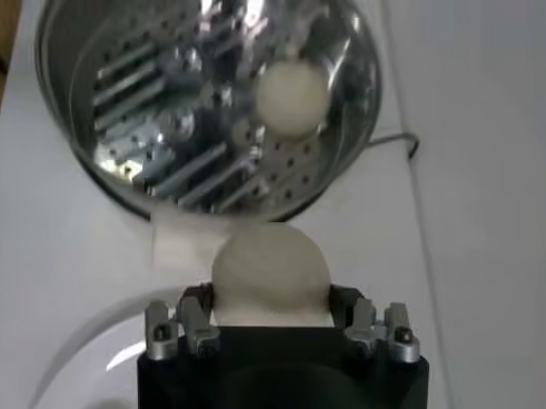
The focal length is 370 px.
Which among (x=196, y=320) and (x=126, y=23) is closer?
(x=196, y=320)

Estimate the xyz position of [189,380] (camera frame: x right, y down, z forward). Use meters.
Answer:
(-0.031, 0.064, 0.131)

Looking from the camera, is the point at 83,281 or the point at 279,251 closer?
the point at 279,251

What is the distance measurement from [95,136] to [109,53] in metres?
0.096

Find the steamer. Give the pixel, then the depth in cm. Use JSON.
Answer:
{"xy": [170, 135], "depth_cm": 35.5}

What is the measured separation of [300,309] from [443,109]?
428mm

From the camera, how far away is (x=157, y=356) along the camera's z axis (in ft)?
0.460

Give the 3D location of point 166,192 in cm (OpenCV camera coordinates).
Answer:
(-10.1, -1.1, 33.7)

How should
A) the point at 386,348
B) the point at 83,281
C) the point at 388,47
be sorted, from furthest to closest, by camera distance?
the point at 388,47, the point at 83,281, the point at 386,348

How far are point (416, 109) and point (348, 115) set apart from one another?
0.924ft

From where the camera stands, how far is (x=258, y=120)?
379 millimetres

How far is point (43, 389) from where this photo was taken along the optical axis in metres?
0.386

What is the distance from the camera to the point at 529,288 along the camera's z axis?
390 mm

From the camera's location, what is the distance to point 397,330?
0.161m

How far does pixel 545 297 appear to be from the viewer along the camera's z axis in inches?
14.71

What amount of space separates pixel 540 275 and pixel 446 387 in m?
0.209

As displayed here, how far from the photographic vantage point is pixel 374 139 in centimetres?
58.7

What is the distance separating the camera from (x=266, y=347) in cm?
15.2
